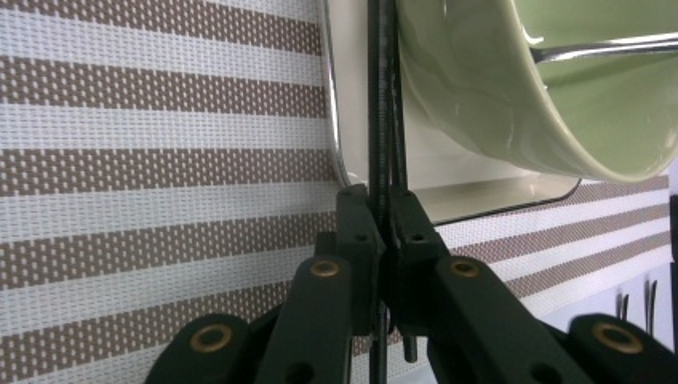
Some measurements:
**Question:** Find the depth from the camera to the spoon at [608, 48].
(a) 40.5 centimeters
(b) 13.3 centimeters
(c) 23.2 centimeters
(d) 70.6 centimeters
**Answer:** (b) 13.3 centimeters

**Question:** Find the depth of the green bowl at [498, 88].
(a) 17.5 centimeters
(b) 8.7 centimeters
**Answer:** (b) 8.7 centimeters

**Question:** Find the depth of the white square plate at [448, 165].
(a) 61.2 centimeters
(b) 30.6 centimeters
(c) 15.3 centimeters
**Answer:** (c) 15.3 centimeters

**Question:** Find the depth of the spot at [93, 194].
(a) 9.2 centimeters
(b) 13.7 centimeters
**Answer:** (a) 9.2 centimeters

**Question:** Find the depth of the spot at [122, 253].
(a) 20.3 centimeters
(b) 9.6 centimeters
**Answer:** (b) 9.6 centimeters

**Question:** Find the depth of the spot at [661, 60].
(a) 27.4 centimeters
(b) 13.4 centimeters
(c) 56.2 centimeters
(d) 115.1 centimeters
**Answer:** (b) 13.4 centimeters

